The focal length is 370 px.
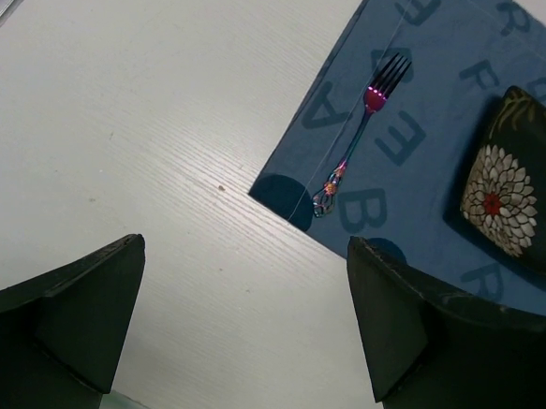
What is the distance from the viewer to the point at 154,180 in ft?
1.138

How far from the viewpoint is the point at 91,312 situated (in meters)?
0.103

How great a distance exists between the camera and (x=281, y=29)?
0.400 meters

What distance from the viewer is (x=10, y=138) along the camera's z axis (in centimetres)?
31.7

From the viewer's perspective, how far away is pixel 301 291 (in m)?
0.374

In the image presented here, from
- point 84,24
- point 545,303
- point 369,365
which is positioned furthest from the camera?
point 545,303

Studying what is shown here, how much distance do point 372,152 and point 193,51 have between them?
21.9cm

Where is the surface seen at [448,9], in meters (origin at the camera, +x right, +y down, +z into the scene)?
(0.219, -0.244, 0.464)

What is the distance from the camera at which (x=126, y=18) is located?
1.169 feet

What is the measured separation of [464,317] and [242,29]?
386 millimetres

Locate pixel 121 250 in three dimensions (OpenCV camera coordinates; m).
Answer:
(-0.052, 0.016, 0.124)

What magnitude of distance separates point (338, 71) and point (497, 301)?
0.324 m

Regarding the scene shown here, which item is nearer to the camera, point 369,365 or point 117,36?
point 369,365

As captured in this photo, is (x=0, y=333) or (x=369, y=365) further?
(x=369, y=365)

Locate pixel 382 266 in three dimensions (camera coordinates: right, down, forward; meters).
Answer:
(0.032, 0.018, 0.108)

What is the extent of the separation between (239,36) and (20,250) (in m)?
0.296

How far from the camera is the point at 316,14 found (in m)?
0.414

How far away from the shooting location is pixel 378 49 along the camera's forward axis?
43.0cm

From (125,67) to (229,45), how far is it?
10.9 cm

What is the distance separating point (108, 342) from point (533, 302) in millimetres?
502

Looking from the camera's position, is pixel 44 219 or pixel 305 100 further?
pixel 305 100

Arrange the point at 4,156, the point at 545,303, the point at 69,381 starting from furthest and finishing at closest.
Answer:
1. the point at 545,303
2. the point at 4,156
3. the point at 69,381

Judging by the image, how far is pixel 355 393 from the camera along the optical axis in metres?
0.379
